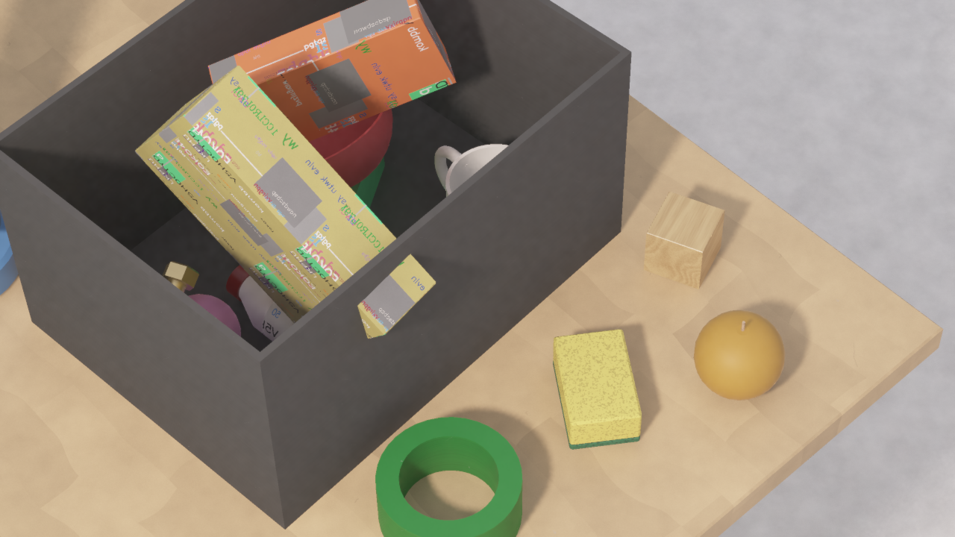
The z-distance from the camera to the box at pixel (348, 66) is 1.75 meters.
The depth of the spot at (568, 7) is 3.26 meters.
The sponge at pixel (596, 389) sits 1.76 meters from the camera.
